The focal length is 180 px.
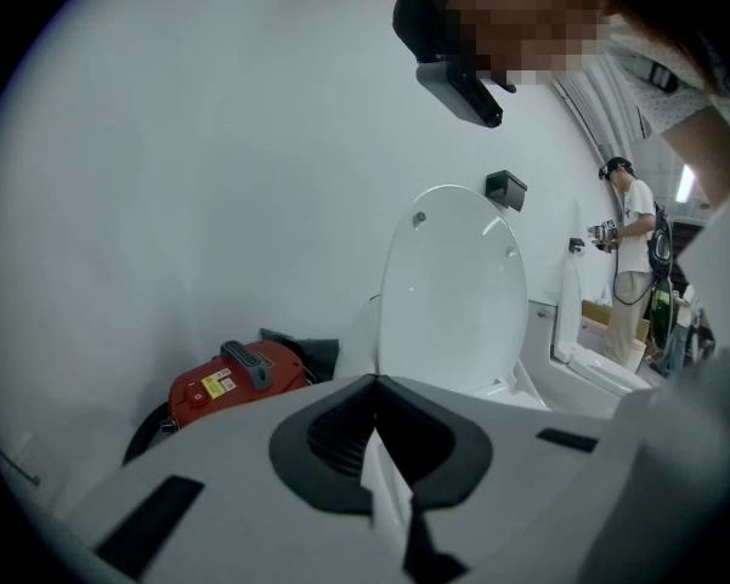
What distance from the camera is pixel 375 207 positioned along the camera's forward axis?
0.559 m

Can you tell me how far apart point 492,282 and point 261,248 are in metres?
0.606

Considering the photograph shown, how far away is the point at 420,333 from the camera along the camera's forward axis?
0.845 ft

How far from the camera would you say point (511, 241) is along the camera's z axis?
12.92 inches

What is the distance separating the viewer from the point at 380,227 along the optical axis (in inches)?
22.72

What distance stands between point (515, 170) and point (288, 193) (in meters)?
1.044

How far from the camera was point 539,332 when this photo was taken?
0.569m

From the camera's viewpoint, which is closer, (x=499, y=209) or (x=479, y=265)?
(x=479, y=265)

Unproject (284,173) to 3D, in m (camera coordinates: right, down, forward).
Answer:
(-0.245, -0.358, 0.472)

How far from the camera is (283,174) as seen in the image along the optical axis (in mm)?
473

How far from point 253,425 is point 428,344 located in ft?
0.833

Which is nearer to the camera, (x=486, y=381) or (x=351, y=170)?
(x=486, y=381)

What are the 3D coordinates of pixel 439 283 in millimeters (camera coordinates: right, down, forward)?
(114, -13, 269)

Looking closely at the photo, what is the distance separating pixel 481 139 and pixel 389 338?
94.8cm

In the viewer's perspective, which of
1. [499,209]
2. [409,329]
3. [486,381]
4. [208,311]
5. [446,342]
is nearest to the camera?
[409,329]

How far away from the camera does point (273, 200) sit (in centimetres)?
48.5

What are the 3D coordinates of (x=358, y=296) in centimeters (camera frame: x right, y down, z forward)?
(-2.0, 1.6, 60.8)

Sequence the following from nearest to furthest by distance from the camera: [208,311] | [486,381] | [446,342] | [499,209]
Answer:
[446,342], [486,381], [208,311], [499,209]

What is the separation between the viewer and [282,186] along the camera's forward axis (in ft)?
1.578

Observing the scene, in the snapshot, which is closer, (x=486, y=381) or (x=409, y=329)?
(x=409, y=329)

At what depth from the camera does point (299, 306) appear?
1.867 feet

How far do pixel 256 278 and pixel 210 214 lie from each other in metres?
0.252

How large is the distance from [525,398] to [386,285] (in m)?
0.397
